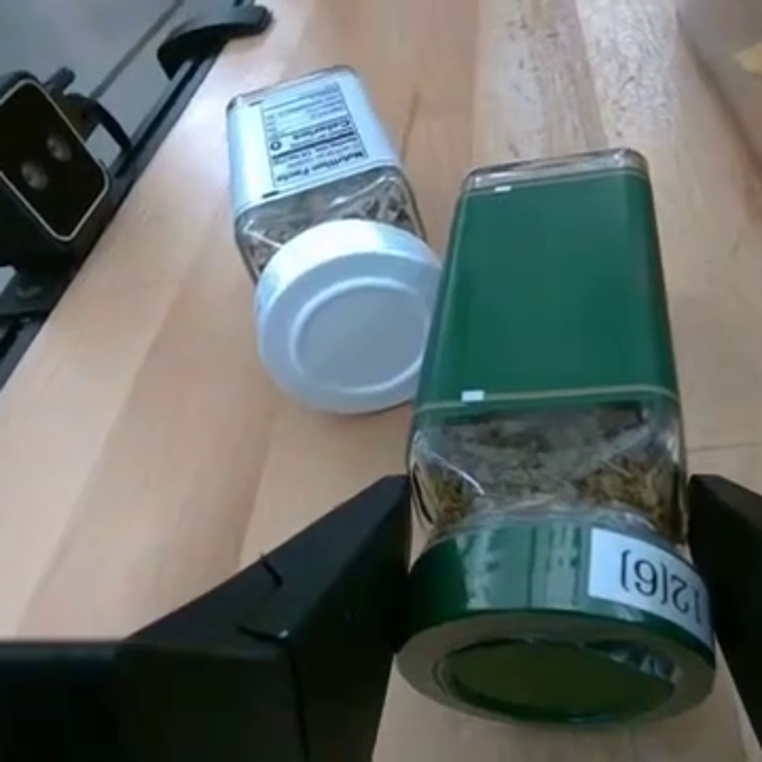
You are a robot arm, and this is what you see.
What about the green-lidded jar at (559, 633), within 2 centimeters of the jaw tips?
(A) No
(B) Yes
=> A
